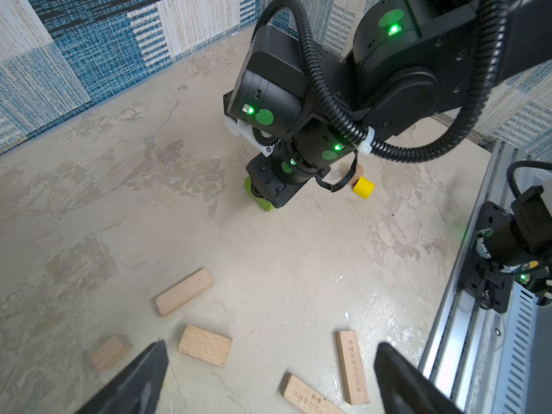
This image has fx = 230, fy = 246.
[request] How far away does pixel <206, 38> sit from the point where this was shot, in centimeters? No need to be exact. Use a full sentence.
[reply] Along the camera's viewing axis, pixel <206, 38> is 63cm out.
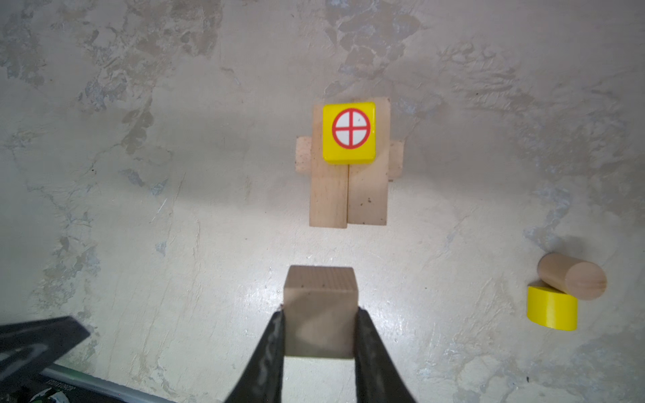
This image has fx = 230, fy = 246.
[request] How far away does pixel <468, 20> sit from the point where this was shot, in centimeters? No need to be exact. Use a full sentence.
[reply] Along the camera's viewing axis, pixel <468, 20> is 23cm out.
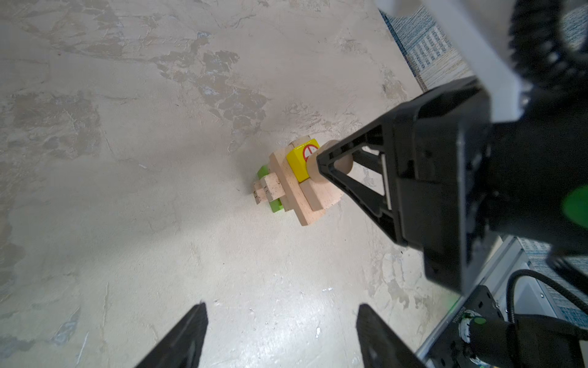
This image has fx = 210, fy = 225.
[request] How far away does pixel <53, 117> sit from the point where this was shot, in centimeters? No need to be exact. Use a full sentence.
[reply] Along the camera's viewing axis, pixel <53, 117> is 23cm out.
